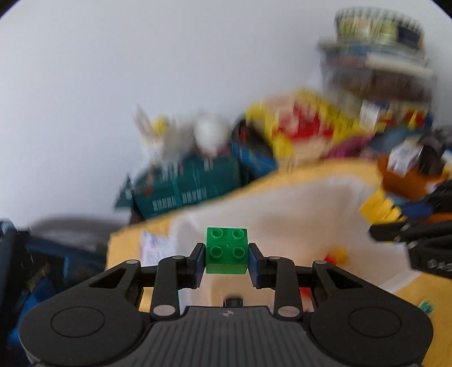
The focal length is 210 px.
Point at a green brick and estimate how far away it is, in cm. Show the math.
Location: (226, 245)
Opposite edges: (226, 273), (227, 228)
Apparent size = √((227 − 226)² + (273 − 228)²) = 45 px
Actual size ≈ 3.1 cm
Depth = focal length × actual size / apparent size = 210 × 3.1 / 45 = 14.5 cm
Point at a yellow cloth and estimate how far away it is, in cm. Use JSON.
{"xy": [124, 242], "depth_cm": 39.7}
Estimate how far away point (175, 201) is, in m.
0.490
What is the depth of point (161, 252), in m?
0.364
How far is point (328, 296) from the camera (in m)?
0.065
